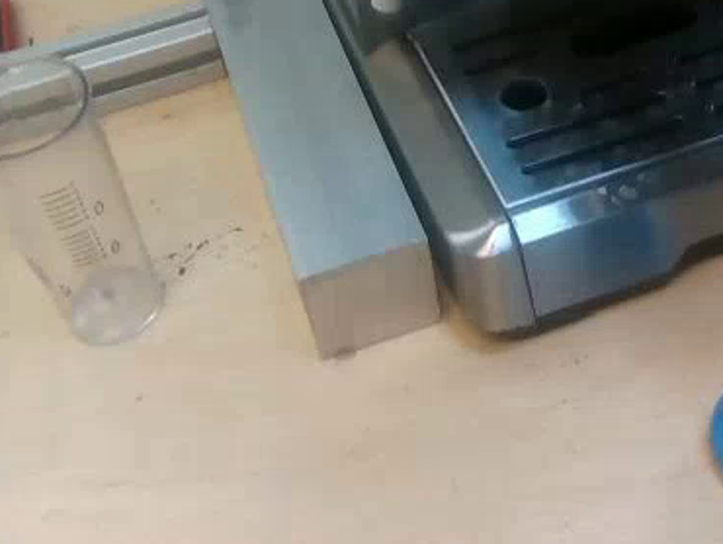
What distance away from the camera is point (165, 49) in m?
0.568

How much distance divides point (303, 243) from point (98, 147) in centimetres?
8.2

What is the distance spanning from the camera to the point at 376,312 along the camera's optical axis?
0.459 metres

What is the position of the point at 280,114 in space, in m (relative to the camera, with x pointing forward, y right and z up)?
(0.491, -0.034, 0.065)

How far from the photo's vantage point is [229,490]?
0.442 m

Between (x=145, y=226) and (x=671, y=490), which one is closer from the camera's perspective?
(x=671, y=490)

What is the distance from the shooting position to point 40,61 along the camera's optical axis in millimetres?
437

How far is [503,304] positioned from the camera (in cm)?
44.2

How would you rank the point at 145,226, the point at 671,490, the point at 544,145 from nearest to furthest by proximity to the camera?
the point at 671,490, the point at 544,145, the point at 145,226

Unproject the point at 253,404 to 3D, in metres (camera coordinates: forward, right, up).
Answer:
(0.465, -0.042, -0.051)

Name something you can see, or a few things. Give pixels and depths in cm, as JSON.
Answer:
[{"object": "counter", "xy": [247, 496], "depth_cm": 44.0}, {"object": "coffee machine", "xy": [679, 92], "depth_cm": 45.8}]

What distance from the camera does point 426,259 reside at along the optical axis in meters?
0.444

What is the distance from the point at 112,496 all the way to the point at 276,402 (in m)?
0.070

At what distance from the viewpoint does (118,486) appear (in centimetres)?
45.0

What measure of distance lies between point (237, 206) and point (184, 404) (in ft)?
0.344

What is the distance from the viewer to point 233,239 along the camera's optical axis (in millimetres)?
522

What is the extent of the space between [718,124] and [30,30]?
1.209 ft
